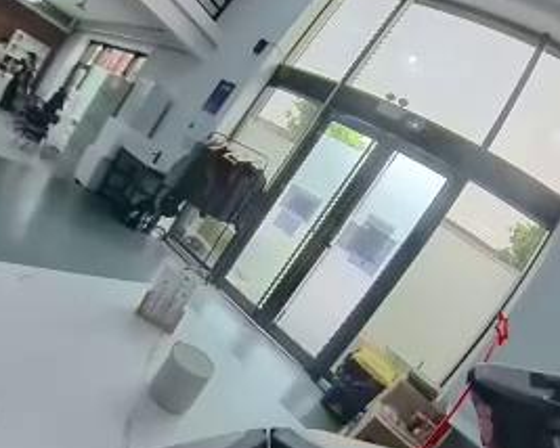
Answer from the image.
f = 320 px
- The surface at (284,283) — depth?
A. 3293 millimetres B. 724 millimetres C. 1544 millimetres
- A.
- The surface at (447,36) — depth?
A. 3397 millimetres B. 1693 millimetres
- A.
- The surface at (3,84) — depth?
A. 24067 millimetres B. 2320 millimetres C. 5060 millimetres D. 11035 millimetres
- C.
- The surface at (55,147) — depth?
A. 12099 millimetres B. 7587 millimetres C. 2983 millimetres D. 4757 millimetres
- D.
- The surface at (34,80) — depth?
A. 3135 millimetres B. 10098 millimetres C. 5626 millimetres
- C.
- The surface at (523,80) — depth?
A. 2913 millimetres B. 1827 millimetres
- A.
